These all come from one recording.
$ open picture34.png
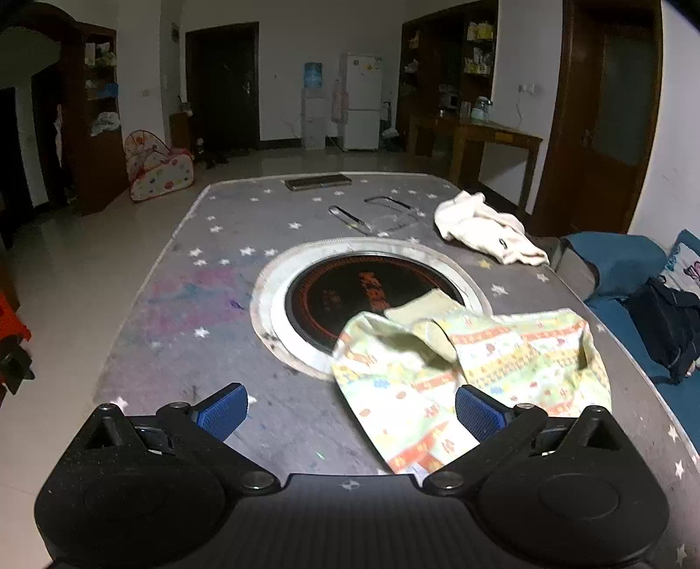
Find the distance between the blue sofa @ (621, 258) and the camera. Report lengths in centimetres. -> 91.8 cm
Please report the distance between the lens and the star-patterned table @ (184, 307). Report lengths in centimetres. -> 39.6 cm
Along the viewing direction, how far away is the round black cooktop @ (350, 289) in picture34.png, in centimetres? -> 44.7 cm
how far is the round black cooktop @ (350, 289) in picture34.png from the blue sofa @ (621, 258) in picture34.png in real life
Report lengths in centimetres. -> 114.7 cm
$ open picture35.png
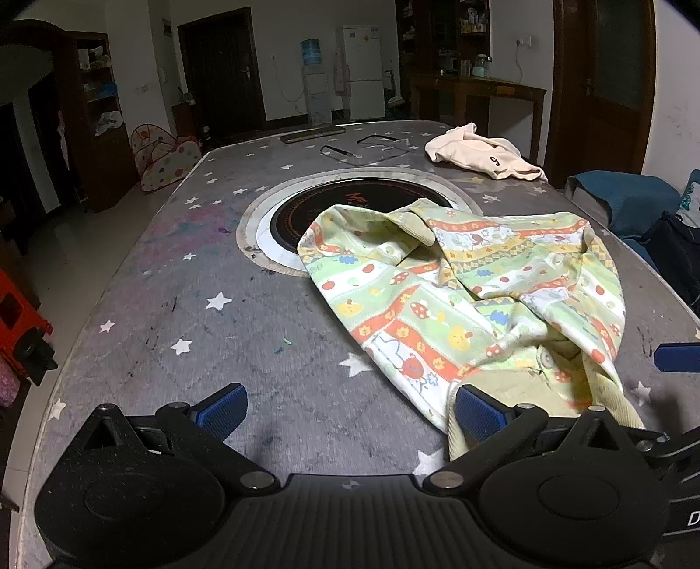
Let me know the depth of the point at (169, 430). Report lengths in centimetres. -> 7.8 cm
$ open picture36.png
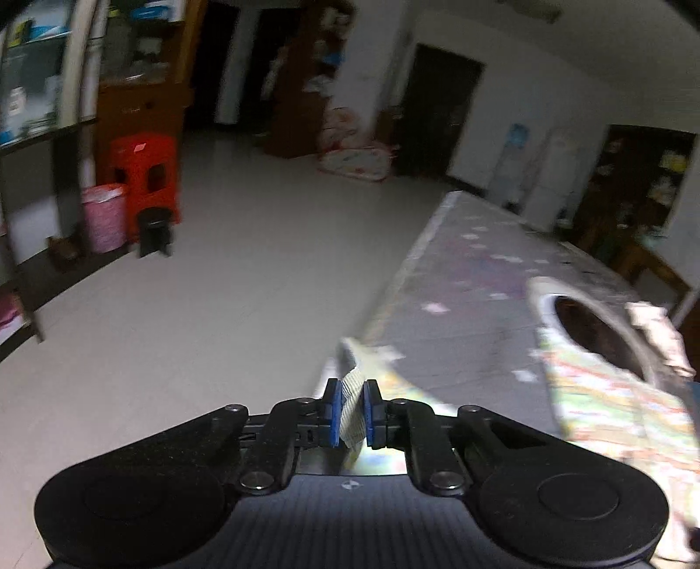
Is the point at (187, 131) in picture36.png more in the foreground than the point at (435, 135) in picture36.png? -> Yes
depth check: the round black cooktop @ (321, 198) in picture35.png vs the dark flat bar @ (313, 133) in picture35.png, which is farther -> The dark flat bar
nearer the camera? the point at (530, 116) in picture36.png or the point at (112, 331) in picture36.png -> The point at (112, 331) in picture36.png
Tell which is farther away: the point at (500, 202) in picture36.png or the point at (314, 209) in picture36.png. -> The point at (500, 202) in picture36.png
